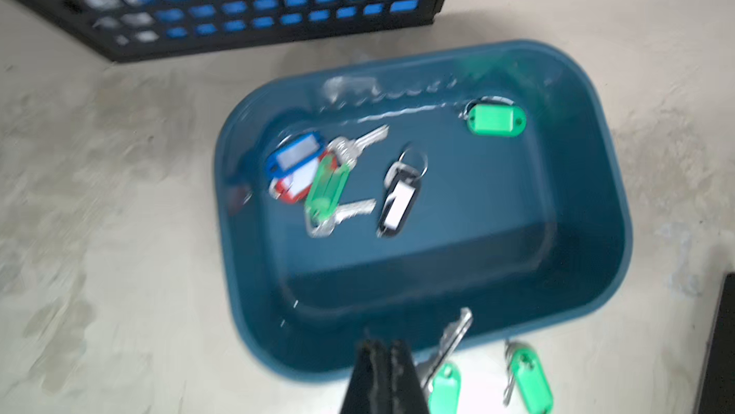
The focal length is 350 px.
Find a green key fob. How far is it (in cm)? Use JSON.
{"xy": [491, 119], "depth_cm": 27.6}
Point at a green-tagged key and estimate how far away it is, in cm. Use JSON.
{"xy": [525, 372], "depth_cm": 25.7}
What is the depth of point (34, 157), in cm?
25.1
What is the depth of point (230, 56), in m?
0.27
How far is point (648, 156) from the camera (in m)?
0.29
